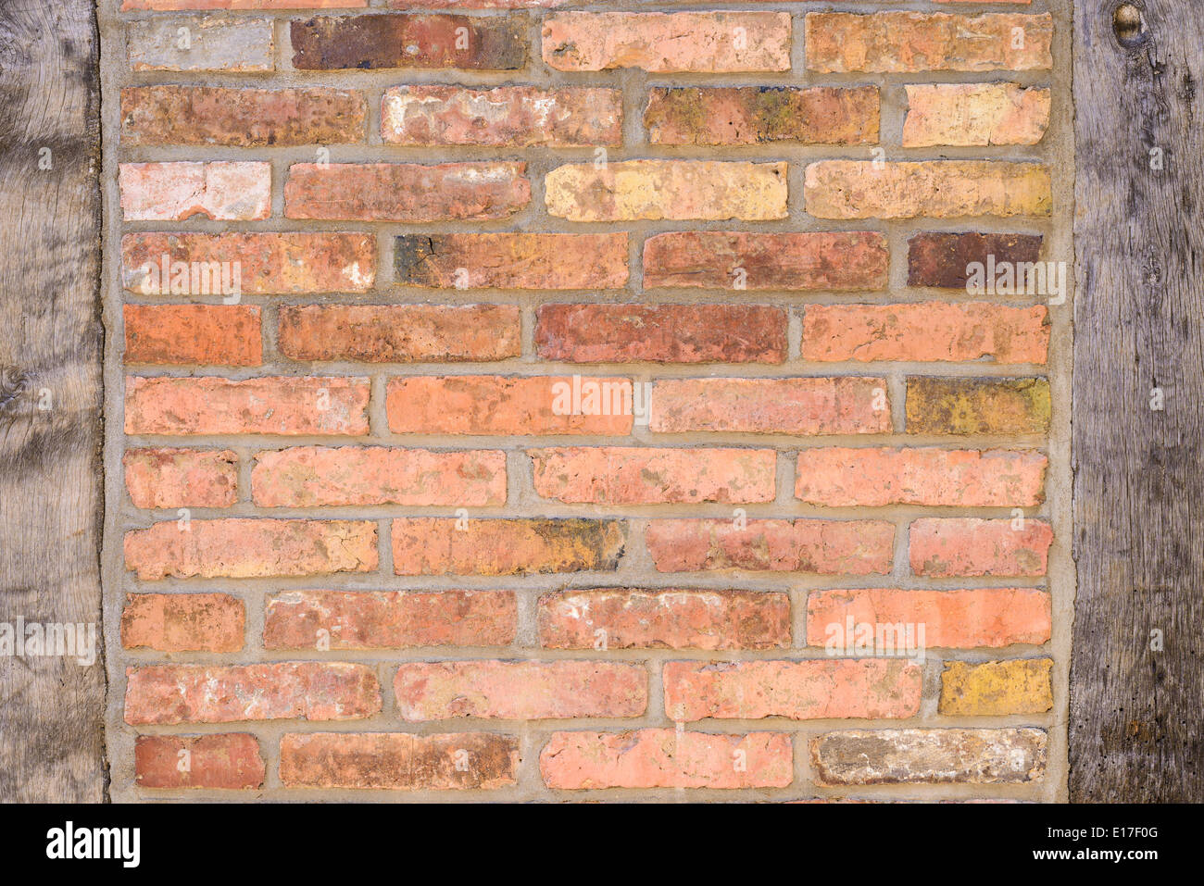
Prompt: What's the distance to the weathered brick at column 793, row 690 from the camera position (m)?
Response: It's 0.758 m away.

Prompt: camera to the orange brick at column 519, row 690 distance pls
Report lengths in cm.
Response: Somewhere near 75.6 cm.

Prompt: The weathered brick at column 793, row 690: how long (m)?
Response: It measures roughly 0.216 m.

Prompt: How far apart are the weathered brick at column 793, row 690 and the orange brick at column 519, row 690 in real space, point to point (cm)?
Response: My estimate is 22.9 cm.

